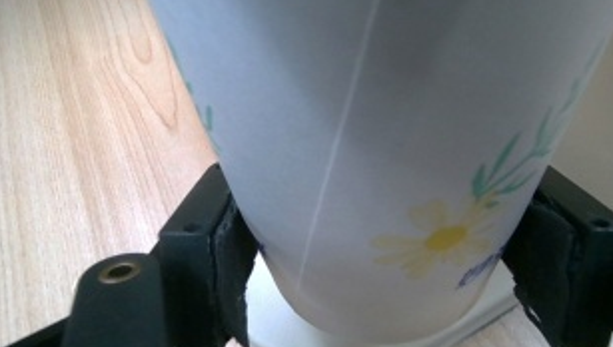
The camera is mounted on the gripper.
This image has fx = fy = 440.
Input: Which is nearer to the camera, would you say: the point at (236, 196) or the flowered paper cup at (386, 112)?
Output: It looks like the flowered paper cup at (386, 112) is nearer.
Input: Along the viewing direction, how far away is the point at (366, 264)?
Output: Depth: 0.066m.
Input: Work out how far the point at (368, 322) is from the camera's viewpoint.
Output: About 0.080m.
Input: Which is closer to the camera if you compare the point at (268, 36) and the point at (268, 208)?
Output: Pretty sure it's the point at (268, 36).
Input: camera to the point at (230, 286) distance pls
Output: Approximately 0.078m.
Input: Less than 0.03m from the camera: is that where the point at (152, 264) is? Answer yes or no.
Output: no
